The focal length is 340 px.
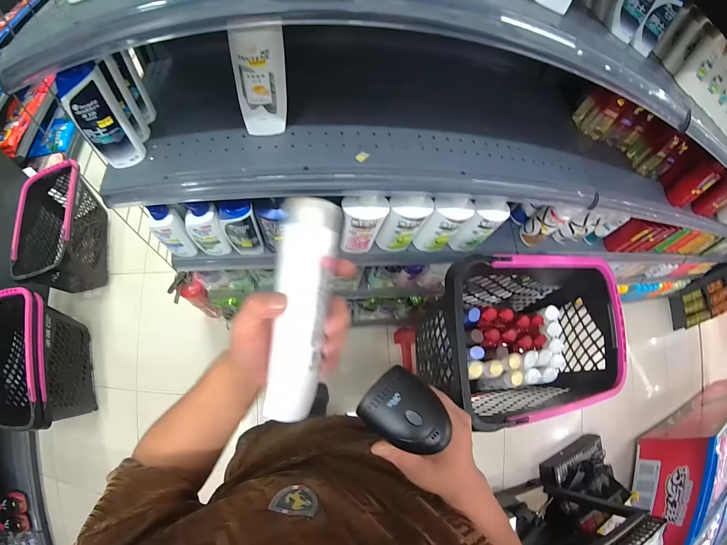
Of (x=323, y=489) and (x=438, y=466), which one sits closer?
(x=323, y=489)

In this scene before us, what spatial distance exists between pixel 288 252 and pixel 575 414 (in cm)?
202.4

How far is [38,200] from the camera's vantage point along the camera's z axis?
102.3 centimetres

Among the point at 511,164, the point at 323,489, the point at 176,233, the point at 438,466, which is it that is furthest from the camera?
the point at 176,233

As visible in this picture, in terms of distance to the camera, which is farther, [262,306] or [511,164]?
[511,164]

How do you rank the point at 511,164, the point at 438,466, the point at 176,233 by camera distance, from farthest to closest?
the point at 176,233 > the point at 511,164 > the point at 438,466

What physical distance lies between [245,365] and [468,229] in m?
0.58

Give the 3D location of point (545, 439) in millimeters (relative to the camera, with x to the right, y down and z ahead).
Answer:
(1041, 888, 1494)

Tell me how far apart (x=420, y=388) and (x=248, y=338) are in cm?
16.5

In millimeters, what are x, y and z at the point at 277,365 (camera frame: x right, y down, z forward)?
(-79, 88, 301)

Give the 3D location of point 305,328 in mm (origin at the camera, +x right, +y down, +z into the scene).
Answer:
(-51, 51, 298)

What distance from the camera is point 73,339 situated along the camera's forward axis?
1.05 m

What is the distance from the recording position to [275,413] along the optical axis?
0.968 ft

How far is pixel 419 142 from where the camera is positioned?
0.50 metres

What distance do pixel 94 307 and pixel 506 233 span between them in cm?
182.8

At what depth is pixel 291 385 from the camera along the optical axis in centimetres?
29.7

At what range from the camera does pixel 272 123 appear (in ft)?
1.43

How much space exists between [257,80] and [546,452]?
200.7cm

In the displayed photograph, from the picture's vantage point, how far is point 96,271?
4.164 feet

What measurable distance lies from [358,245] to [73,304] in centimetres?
156.5

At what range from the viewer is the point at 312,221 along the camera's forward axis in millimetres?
296

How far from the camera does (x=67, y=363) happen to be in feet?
3.18

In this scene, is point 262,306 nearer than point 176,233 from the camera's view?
Yes
